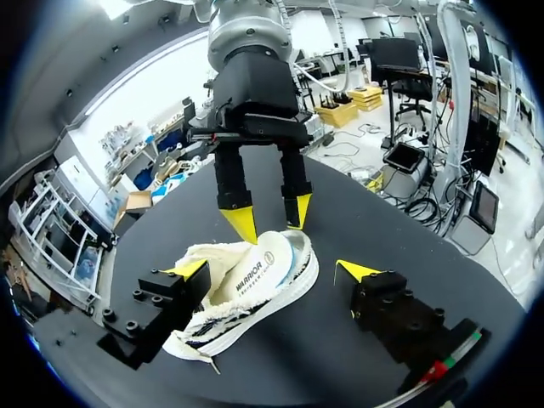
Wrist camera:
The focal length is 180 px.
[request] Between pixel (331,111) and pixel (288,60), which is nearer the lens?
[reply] pixel (288,60)
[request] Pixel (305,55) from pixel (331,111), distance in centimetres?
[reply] 406.0
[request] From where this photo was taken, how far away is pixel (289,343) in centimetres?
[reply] 15.8
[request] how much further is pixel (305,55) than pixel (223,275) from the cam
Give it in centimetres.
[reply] 391.2
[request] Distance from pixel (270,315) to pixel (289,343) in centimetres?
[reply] 4.5
